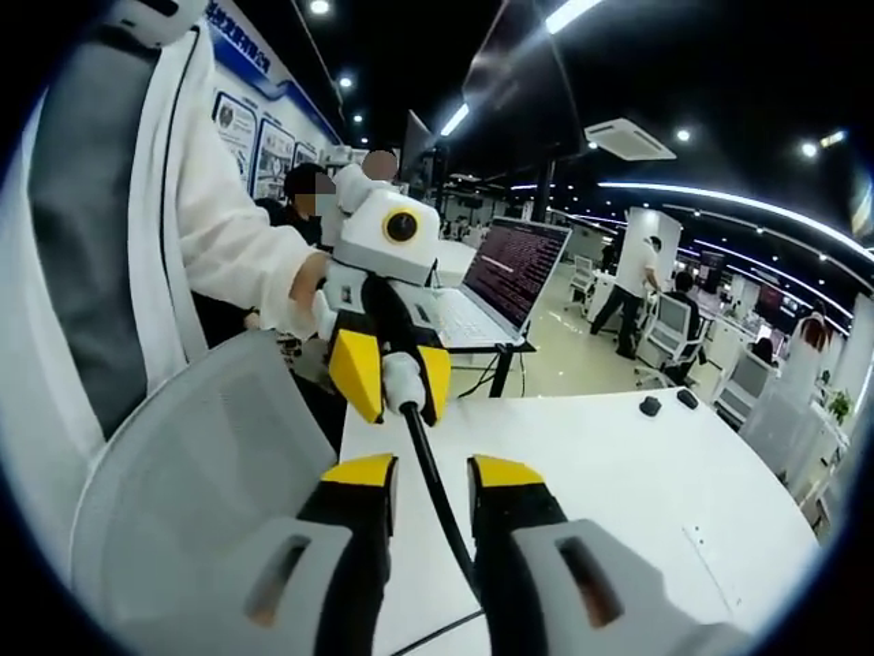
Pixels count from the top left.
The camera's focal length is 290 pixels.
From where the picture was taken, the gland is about 0.139 meters away.
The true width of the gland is 0.019 meters.
